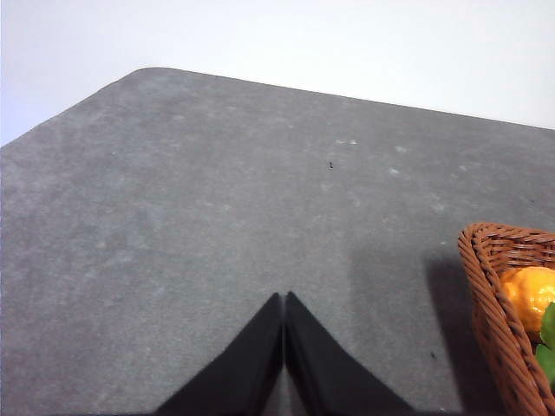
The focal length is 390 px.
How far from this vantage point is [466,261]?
0.827 ft

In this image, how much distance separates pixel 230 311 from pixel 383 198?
23.2 cm

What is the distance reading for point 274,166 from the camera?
1.507 feet

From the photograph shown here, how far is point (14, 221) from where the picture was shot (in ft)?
1.047

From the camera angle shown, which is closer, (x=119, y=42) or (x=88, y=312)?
(x=88, y=312)

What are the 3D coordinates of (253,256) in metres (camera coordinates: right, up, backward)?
(-0.029, -0.040, -0.324)

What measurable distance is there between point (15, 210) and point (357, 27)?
56.5 cm

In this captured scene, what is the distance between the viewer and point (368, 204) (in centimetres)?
41.8

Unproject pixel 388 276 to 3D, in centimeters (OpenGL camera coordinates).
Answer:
(8.3, -5.7, -32.6)

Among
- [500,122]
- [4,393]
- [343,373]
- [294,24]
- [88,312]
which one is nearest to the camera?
[343,373]

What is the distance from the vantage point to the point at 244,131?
1.751ft

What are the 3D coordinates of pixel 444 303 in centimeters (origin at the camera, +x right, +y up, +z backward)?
(12.1, -7.5, -30.7)

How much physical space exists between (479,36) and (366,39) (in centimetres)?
18.4

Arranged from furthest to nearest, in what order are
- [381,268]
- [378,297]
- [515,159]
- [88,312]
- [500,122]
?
[500,122], [515,159], [381,268], [378,297], [88,312]

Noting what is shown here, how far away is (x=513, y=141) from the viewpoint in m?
0.637

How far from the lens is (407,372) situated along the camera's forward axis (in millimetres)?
251

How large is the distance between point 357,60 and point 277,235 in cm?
45.9

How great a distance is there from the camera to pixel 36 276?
275mm

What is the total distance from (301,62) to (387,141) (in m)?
0.240

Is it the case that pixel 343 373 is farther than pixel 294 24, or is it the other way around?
pixel 294 24

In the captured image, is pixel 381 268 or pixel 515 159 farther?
pixel 515 159

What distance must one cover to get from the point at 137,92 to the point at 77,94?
0.245m

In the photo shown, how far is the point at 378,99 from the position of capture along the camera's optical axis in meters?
0.723
